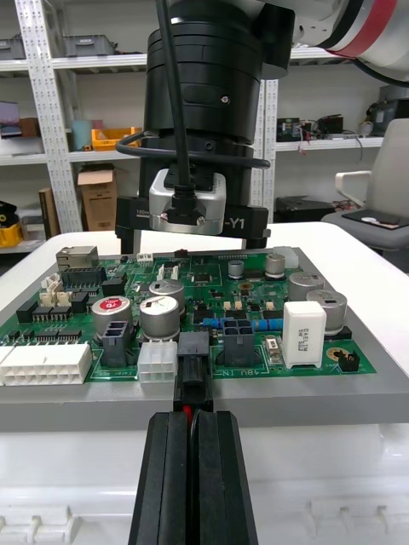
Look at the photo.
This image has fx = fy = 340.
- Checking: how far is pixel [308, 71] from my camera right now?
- ~2.595 m.
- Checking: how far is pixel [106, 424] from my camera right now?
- ~0.125 m.
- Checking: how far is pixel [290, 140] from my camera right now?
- ~2.404 m.
